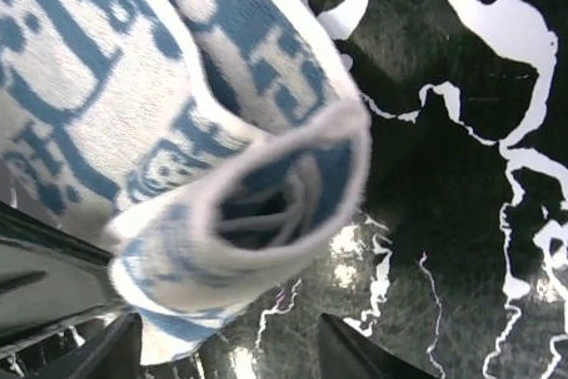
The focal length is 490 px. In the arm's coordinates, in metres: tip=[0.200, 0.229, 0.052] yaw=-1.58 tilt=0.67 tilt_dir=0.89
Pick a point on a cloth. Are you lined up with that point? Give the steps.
Cloth: at (167, 96)
Going straight down, the gripper lands at: (290, 268)
Offset right in the picture ≈ -0.044 m
Offset up in the picture ≈ 0.060 m
Picture right, in the arm's axes = (cos(yaw), sin(yaw)) = (cos(-1.58), sin(-1.58)) = (-0.009, -1.000)
Picture up, in the arm's axes = (-sin(yaw), cos(yaw)) = (1.000, -0.009)
Move = offset right · picture right + offset up · picture up = -0.044 · (-0.009, -1.000) + 0.060 · (1.000, -0.009) = (0.060, 0.043) m
New position = tip + move = (0.200, 0.229) + (0.060, 0.043) = (0.260, 0.272) m
Distance to move = √(0.060² + 0.043²) = 0.074 m
Lined up (within 0.02 m)? 0.074 ≥ 0.02, so no
